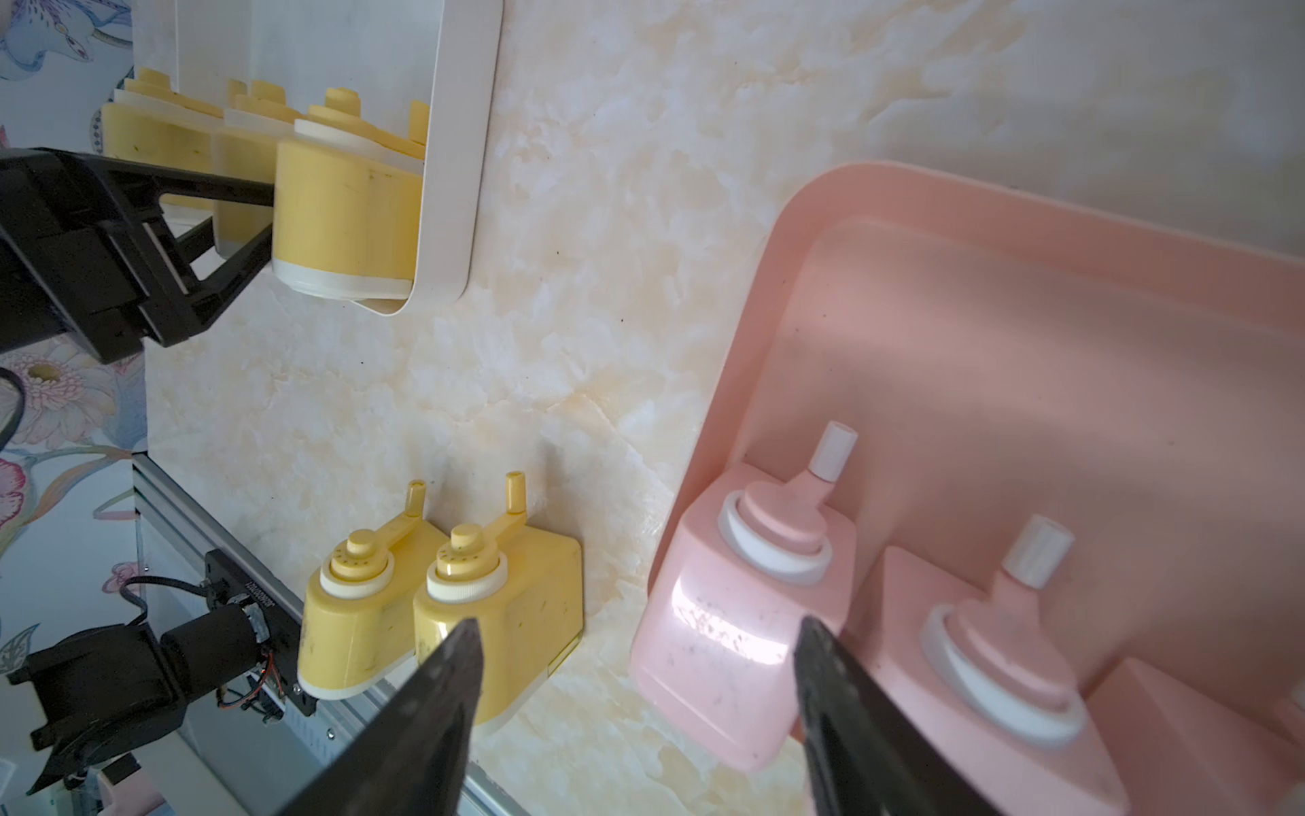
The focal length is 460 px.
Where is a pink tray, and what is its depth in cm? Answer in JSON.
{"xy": [1057, 358], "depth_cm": 15.2}
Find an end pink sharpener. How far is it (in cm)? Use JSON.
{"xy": [763, 548], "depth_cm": 13.2}
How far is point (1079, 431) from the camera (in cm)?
15.2
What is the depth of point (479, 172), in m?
0.252
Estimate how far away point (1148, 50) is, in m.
0.137
